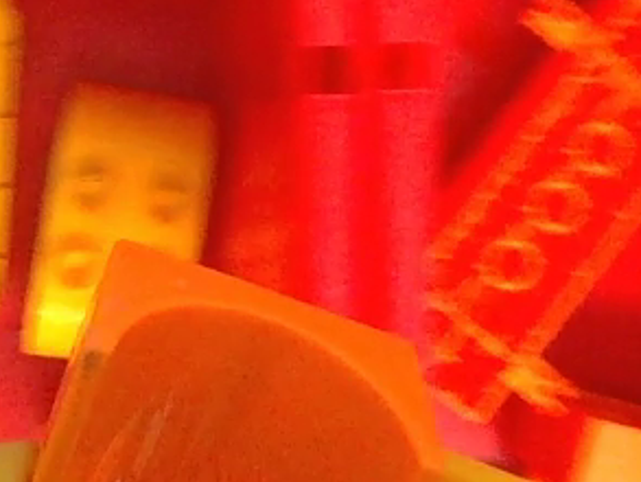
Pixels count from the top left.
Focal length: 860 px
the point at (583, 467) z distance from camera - 19.7 centimetres
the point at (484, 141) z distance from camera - 20.8 centimetres
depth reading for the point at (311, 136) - 12.6 centimetres
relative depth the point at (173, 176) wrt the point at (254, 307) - 10.1 centimetres
